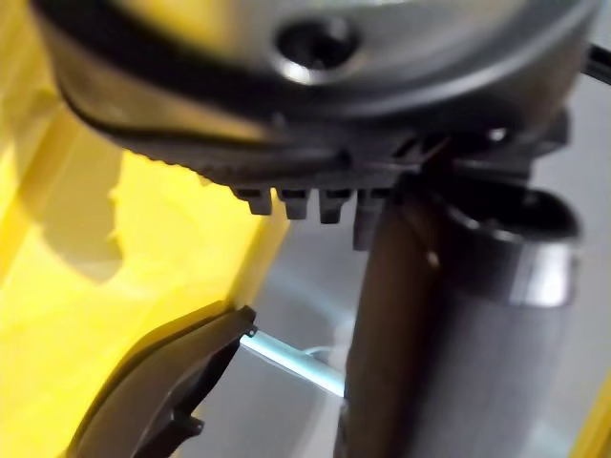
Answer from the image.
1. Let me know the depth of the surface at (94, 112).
Around 2 in.
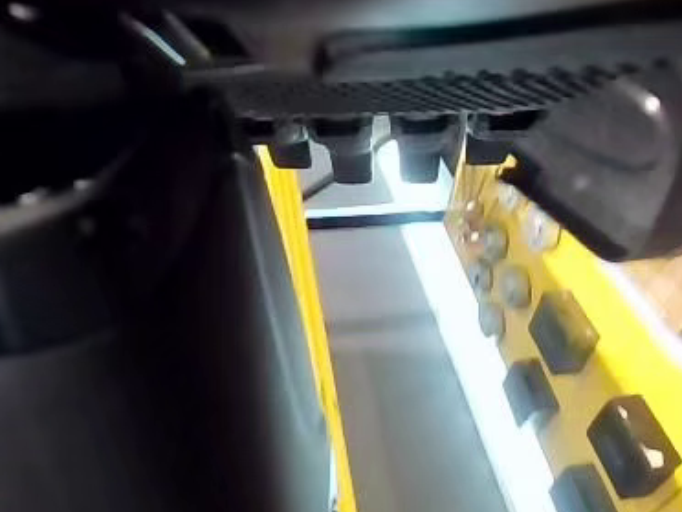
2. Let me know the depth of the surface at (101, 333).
Around 2 in.
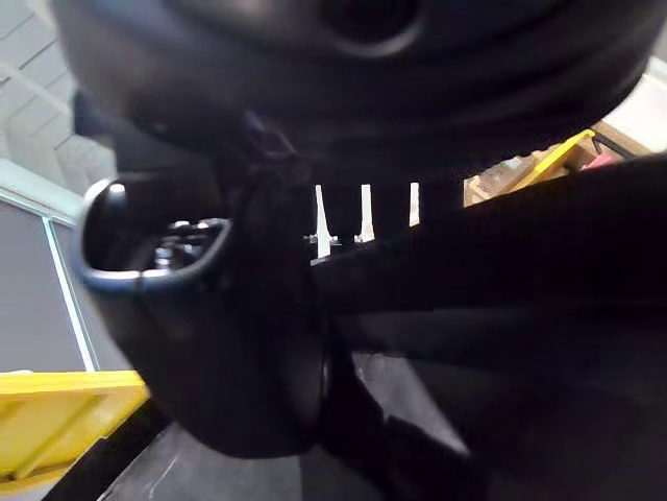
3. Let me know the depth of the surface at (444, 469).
Around 3 in.
